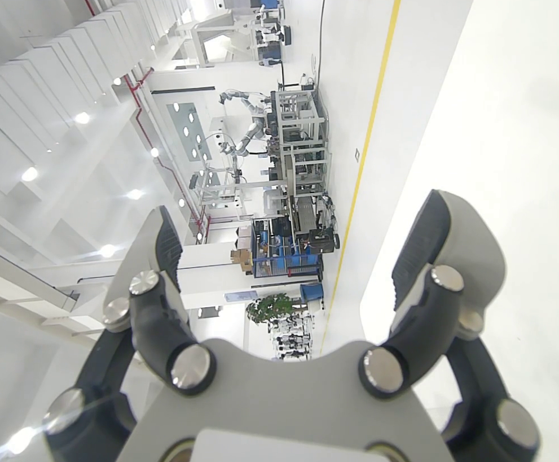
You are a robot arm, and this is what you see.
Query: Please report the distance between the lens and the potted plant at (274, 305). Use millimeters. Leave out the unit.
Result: 6314
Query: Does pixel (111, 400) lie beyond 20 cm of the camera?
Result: No
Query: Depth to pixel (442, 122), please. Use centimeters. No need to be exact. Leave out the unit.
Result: 32
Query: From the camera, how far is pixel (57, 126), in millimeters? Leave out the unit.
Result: 4010
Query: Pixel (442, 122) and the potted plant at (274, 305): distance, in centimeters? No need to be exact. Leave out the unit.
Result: 627
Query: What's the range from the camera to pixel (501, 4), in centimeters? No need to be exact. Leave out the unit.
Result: 20
